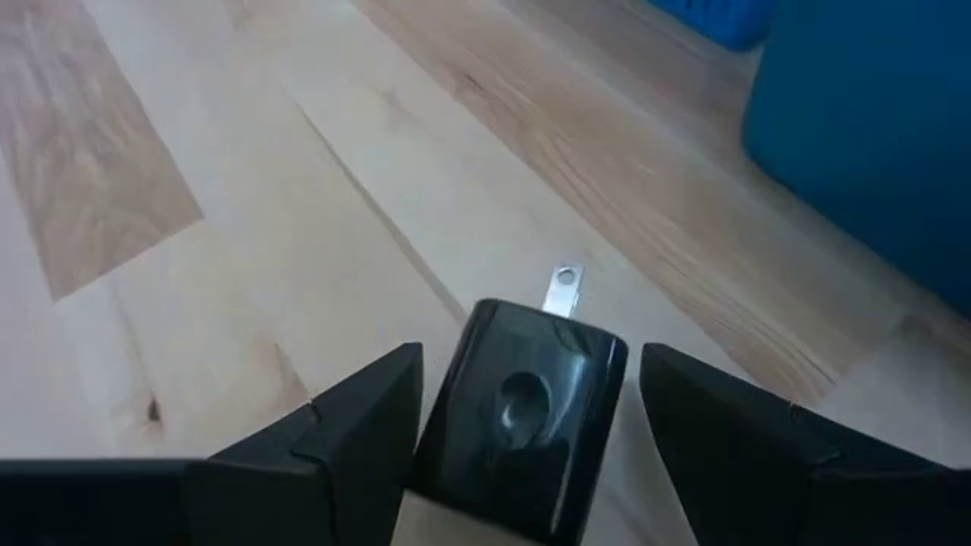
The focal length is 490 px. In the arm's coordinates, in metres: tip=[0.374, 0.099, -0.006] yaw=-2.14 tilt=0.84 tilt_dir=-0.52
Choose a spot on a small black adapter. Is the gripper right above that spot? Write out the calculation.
Small black adapter: pixel (521, 413)
Where the gripper would land: (535, 360)
Offset right in the picture ≈ -0.003 m
Offset up in the picture ≈ -0.016 m
Picture right, in the arm's axes = (cos(yaw), sin(yaw)) = (cos(-2.14), sin(-2.14)) = (-0.539, -0.842)
Picture up, in the arm's axes = (-sin(yaw), cos(yaw)) = (0.842, -0.539)
Move = offset right × picture right + offset up × picture up = -0.003 × (-0.539, -0.842) + (-0.016) × (0.842, -0.539) = (-0.012, 0.011) m
New position = tip + move = (0.374, 0.099) + (-0.012, 0.011) = (0.362, 0.110) m
Distance to move = √((-0.012)² + 0.011²) = 0.016 m
Lined up (within 0.02 m)? 0.016 < 0.02, so yes
